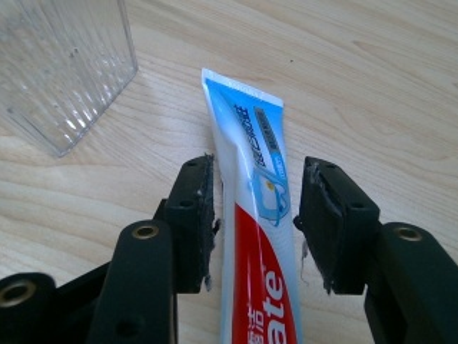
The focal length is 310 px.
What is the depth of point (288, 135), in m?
0.193
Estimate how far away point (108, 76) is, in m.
0.176
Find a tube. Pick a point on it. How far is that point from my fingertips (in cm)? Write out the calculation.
Where the fingertips would meet: pixel (257, 190), depth ≈ 11.2 cm
Tube: pixel (255, 215), depth ≈ 13.1 cm
Ahead = object depth − fingertip depth = 13.1 − 11.2 = 1.9 cm
Right of the fingertips ≈ 0.1 cm
Down from the fingertips ≈ 1.2 cm
Distance = √(ahead² + right² + down²) = √(1.9² + 0.1² + 1.2²) = 2.2 cm
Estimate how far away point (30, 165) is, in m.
0.176
